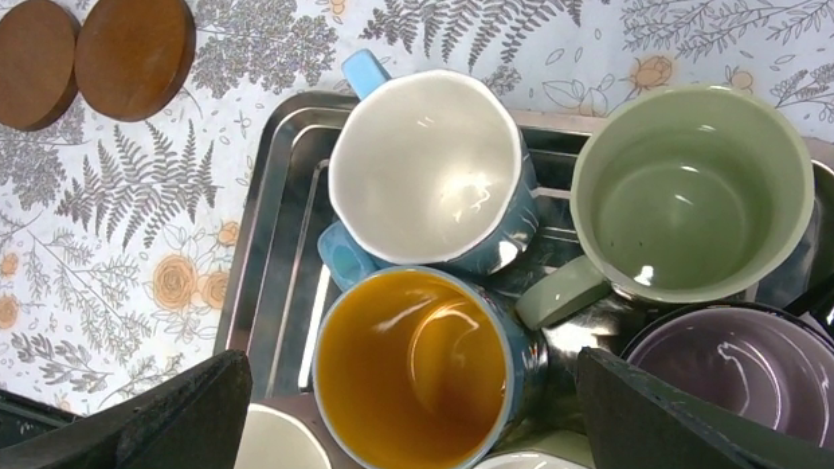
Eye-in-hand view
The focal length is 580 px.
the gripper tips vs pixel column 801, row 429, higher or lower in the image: higher
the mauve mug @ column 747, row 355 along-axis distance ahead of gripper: 7.4 cm
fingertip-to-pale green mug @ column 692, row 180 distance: 22.4 cm
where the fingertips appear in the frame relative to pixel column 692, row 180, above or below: below
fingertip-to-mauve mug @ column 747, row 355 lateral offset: 16.2 cm to the right
